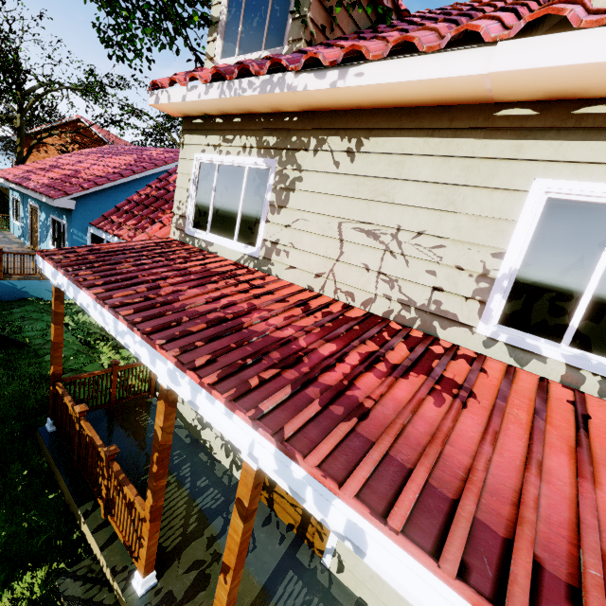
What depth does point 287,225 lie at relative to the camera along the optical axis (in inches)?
164

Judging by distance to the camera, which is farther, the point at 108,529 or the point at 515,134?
the point at 108,529

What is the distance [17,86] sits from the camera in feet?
68.9

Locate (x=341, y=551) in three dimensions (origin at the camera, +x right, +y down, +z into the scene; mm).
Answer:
(502, 3254, 3967)

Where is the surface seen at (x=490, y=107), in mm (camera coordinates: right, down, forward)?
(1678, -1746, 2705)

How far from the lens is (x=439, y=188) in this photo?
3.00 metres

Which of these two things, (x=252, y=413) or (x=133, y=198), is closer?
(x=252, y=413)

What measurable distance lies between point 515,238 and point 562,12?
150cm

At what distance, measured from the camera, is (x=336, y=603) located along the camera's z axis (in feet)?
12.2

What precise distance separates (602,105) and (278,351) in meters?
3.14

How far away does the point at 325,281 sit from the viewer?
3869 millimetres

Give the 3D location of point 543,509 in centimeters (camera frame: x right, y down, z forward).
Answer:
(120, 103, 151)

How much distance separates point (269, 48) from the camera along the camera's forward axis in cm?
424

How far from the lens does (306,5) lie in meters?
3.77

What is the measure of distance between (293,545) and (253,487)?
298cm

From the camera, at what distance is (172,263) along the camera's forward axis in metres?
4.46

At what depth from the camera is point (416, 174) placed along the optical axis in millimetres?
3115

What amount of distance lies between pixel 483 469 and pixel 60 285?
5.03 metres

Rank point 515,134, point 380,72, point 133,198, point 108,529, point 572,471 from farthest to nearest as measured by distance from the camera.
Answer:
point 133,198, point 108,529, point 380,72, point 515,134, point 572,471

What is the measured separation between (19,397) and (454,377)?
8148 mm

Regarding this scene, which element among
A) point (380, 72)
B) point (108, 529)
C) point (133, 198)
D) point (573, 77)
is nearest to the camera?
point (573, 77)

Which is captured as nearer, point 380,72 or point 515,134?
point 515,134

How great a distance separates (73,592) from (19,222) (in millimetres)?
19107
